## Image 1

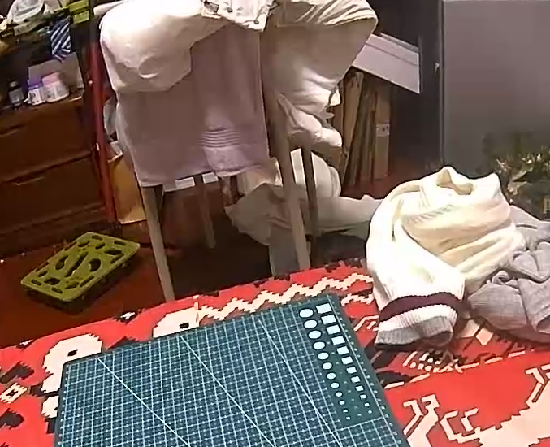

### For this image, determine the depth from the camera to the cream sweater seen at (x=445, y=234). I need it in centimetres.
Maybe 53.1 centimetres.

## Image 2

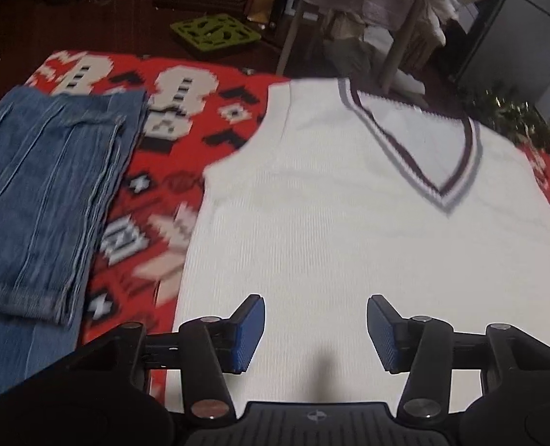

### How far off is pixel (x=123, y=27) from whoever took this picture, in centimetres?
Roughly 133.2 centimetres.

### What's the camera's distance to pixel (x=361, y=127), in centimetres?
Roughly 35.1 centimetres.

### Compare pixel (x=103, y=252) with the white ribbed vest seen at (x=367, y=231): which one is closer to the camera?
Pixel (x=103, y=252), by the look of it.

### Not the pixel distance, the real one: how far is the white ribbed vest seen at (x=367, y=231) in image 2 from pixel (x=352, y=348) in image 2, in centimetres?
9.6 centimetres or so.

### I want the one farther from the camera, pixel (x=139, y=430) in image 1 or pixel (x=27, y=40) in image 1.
Pixel (x=27, y=40) in image 1 sits farther back.

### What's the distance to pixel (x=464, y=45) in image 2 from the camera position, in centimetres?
The depth is 137.3 centimetres.

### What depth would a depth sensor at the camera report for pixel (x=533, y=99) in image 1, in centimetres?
Pixel (x=533, y=99) in image 1 sits about 180.0 centimetres away.

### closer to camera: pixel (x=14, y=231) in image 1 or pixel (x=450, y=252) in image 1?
Pixel (x=450, y=252) in image 1 is the nearer one.

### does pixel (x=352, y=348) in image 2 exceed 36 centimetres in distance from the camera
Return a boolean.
false

